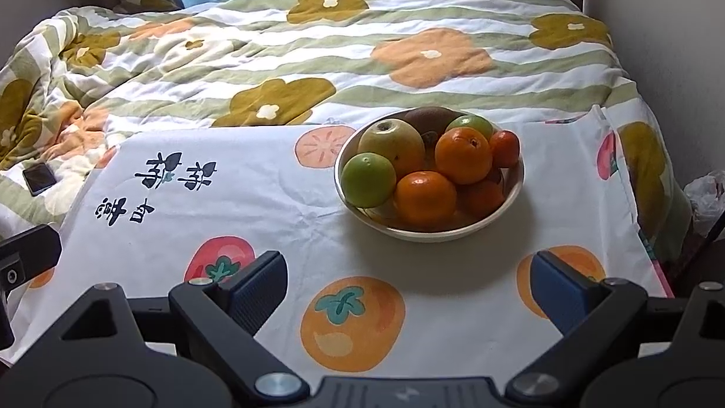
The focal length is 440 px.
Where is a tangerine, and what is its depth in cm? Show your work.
Pixel: (463, 151)
Edge pixels: (463, 126), (463, 184)
Size in the image = 184 - 126 = 58 px
Real size ≈ 5.7 cm
Depth = focal length × real size / size in the image = 440 × 5.7 / 58 = 43.2 cm
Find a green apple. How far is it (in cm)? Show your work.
Pixel: (368, 178)
Edge pixels: (340, 180), (396, 180)
Size in the image = 396 - 340 = 56 px
Real size ≈ 5.3 cm
Depth = focal length × real size / size in the image = 440 × 5.3 / 56 = 41.6 cm
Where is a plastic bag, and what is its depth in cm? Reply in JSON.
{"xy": [711, 193], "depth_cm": 76.9}
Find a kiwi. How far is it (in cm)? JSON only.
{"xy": [430, 119], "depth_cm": 50.6}
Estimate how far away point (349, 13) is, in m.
1.259
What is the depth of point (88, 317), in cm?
7.0
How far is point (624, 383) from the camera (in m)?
0.053
